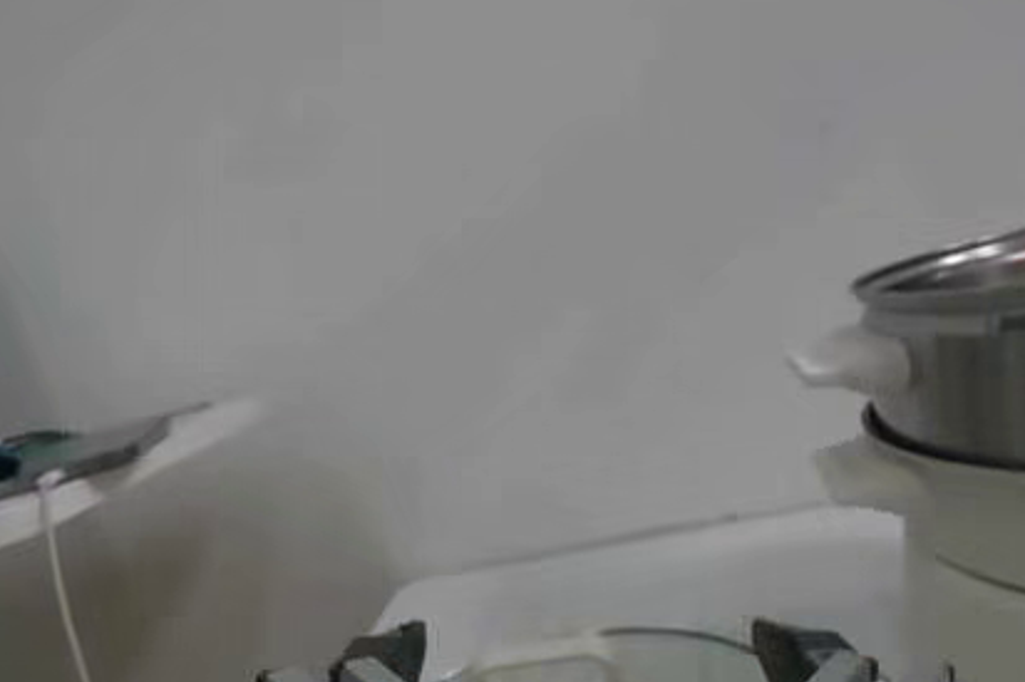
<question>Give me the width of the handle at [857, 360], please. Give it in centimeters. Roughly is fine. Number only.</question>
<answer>5</answer>
